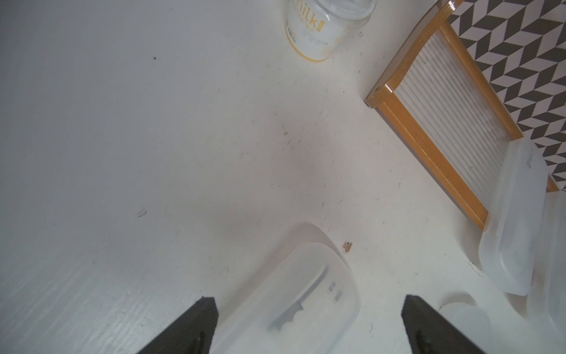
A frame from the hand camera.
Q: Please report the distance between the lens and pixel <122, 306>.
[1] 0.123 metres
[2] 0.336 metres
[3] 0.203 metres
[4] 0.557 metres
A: [1]
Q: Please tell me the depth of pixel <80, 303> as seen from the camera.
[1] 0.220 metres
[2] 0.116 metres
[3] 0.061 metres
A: [2]
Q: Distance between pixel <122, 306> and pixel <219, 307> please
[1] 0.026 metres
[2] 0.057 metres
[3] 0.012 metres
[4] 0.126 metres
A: [2]
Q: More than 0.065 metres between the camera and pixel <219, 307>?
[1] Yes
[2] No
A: [1]
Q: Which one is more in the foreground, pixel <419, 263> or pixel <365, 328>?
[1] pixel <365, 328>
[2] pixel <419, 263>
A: [1]
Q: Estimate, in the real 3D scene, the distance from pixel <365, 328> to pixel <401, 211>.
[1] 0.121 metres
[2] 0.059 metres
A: [1]
